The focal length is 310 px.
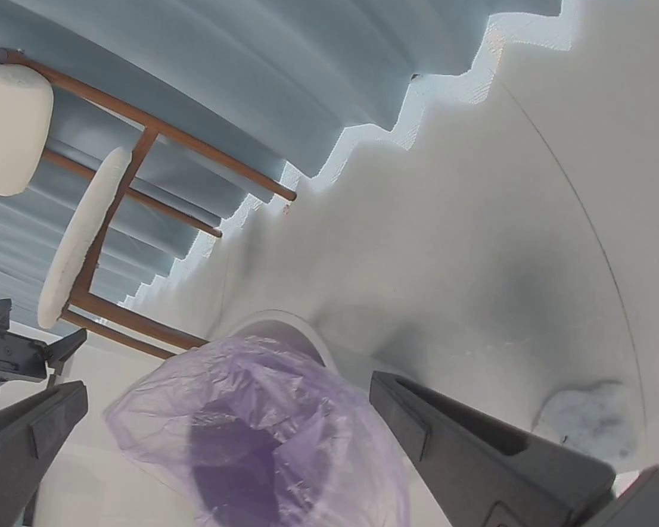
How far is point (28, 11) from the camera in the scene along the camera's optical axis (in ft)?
0.83

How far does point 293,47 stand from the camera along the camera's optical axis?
1.425ft

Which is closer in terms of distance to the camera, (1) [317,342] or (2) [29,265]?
(1) [317,342]

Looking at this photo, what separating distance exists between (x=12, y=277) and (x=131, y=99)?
1471mm

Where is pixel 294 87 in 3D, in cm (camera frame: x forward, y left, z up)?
(57.3, 5.5, 35.6)

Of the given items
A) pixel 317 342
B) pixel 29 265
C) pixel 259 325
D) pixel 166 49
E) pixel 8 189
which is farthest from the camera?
pixel 29 265

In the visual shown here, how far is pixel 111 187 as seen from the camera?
15.17 inches

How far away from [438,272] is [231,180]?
49.9 centimetres

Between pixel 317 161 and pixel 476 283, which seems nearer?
pixel 476 283

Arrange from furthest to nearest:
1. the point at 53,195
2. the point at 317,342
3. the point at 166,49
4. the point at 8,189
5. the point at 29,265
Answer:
1. the point at 29,265
2. the point at 53,195
3. the point at 8,189
4. the point at 166,49
5. the point at 317,342

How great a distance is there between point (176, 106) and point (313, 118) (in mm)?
291

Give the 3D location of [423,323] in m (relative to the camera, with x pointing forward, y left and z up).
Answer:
(0.450, -0.136, -0.084)

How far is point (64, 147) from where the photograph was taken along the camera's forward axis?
1.808 ft

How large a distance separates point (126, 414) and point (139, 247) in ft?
2.76

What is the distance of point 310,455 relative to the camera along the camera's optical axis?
208mm

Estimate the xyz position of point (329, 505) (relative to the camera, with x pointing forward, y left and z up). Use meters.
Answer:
(0.200, -0.011, -0.176)

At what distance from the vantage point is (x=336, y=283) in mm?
587

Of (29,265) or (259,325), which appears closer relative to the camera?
(259,325)

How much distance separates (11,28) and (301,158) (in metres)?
0.65

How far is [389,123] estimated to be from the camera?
57.1 centimetres

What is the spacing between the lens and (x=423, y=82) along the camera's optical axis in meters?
0.58

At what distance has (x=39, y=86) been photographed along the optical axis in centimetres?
31.8

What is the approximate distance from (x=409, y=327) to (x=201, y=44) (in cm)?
57.9
